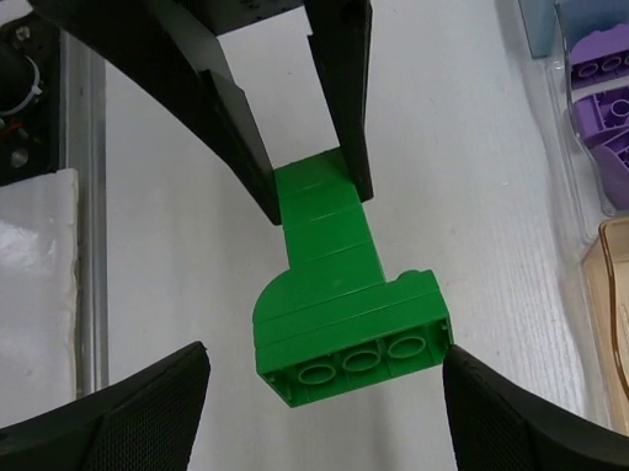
Turn this picture upside down. Is the green lego @ (x=336, y=328) then on the left or right of the purple lego @ (x=618, y=52)?
A) left
B) right
Answer:
B)
If a sensor reports each object's distance from the lens in meters, which reading would be higher, the green lego @ (x=336, y=328) or the purple lego @ (x=618, y=52)?
A) the purple lego
B) the green lego
Answer:
A)
Suppose a caption reads 'the green lego @ (x=336, y=328) appears on the right side of the purple lego @ (x=618, y=52)'. Is the caption correct?
A) yes
B) no
Answer:
B)
Of the purple lego @ (x=618, y=52) and the green lego @ (x=336, y=328), is the green lego @ (x=336, y=328) the one that isn't nearer the camera?
A) no
B) yes
Answer:
A)
